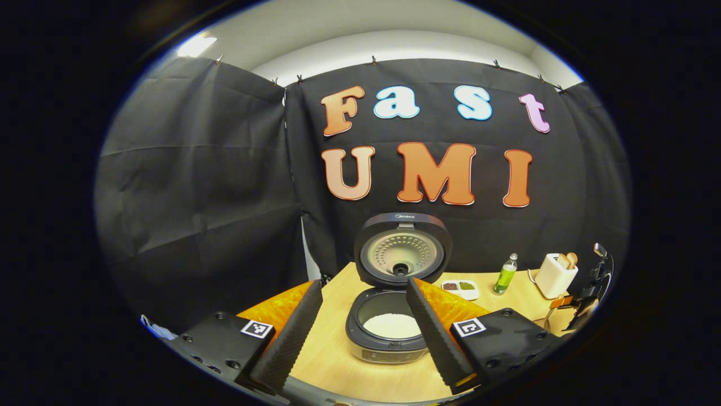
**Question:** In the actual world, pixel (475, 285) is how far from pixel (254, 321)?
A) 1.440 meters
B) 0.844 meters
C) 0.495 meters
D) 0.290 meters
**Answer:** B)

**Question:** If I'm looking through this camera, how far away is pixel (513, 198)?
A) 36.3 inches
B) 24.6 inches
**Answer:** B)

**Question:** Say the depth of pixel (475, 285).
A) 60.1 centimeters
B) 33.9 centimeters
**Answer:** A)

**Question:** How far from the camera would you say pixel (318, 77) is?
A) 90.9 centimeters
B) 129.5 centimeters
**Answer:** A)

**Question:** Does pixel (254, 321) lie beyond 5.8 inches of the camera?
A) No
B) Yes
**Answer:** A)

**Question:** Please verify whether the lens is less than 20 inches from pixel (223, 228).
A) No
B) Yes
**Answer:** A)

